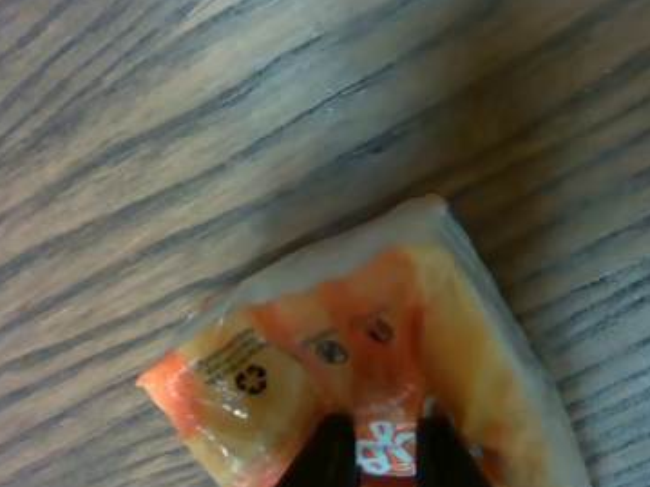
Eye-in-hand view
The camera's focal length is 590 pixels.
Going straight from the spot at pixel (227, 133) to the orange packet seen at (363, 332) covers 0.039 m.
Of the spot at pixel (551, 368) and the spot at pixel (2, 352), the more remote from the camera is the spot at pixel (2, 352).
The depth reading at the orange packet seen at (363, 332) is 0.088 m.
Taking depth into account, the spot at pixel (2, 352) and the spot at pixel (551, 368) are 0.106 m apart.
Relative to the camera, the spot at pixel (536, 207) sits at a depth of 0.091 m.
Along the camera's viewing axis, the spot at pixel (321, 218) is 0.099 m out.
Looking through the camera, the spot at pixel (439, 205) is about 0.092 m away.
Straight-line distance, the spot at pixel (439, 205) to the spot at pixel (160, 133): 0.047 m.
